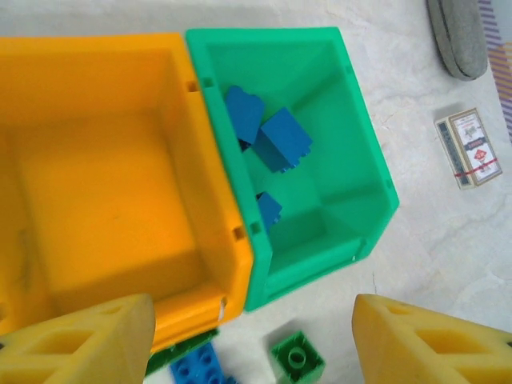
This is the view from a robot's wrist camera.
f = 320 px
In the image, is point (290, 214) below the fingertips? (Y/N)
N.
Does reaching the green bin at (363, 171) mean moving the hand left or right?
The green bin at (363, 171)? right.
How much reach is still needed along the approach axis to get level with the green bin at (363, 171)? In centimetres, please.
I'd say 15.2cm.
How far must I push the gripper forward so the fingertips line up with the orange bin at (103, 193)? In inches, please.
5.1in.
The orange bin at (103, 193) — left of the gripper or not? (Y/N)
Y
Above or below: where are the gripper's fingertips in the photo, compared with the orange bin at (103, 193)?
In the photo, the gripper's fingertips are below the orange bin at (103, 193).
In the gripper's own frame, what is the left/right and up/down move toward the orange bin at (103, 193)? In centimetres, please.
Go 10.5cm to the left and 2.5cm down.
